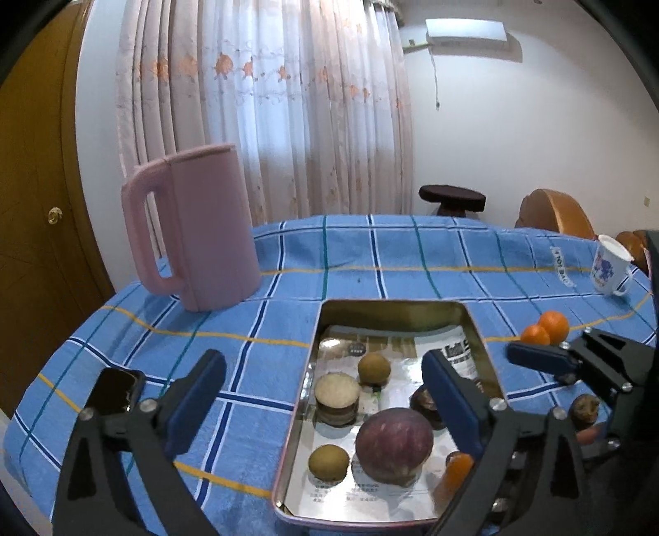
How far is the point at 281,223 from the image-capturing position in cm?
44.3

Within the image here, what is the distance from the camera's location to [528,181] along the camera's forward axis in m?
1.72

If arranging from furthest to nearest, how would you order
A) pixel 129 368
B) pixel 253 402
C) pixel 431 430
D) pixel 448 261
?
pixel 448 261
pixel 129 368
pixel 253 402
pixel 431 430

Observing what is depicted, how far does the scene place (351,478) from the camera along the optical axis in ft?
0.44

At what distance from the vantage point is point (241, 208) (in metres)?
0.31

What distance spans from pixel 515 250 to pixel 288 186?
3.479 feet

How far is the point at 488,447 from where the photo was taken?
4.8 centimetres

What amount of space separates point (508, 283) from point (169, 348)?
487 millimetres

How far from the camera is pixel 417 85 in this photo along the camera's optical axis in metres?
1.80

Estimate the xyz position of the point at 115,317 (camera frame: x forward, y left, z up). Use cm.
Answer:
(26.2, 29.2, -5.0)

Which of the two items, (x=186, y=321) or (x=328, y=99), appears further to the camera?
(x=328, y=99)

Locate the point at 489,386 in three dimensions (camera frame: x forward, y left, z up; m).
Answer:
(0.157, -0.134, -0.084)

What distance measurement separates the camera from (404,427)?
0.13 meters

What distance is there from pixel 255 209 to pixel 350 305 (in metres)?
0.97

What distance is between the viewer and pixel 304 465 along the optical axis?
0.14m

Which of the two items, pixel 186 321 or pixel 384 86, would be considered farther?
pixel 384 86

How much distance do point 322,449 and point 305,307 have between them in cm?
19.1

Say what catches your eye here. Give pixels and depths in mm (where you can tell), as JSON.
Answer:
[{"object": "pink jug", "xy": [197, 230], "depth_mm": 274}, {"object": "dark fruit", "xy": [582, 407]}, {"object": "purple round fruit", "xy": [394, 445], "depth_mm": 118}, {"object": "black phone", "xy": [117, 390]}, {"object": "white cup", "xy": [609, 266]}, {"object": "metal tray", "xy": [393, 307], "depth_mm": 248}]
